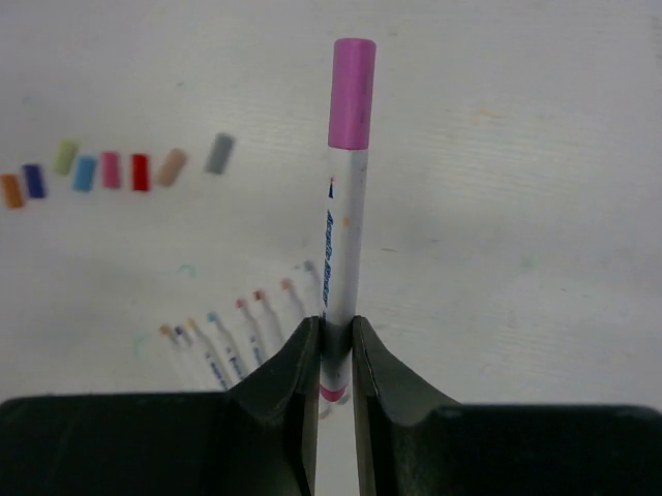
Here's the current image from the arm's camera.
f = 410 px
Query: What's the depth to the surface at (597,161)?
A. 5 inches B. 10 inches C. 2 inches
Result: B
Query: What is the distance between the camera and the surface at (16,345)?
A. 16 inches B. 4 inches C. 10 inches D. 7 inches
Result: A
Query: From this vantage point, how far off is the surface at (585,353)?
A. 11 inches B. 5 inches
Result: A
Query: Which of the surface at (210,109) or the surface at (46,372) is the shorter distance from the camera?
A. the surface at (46,372) B. the surface at (210,109)
Result: B
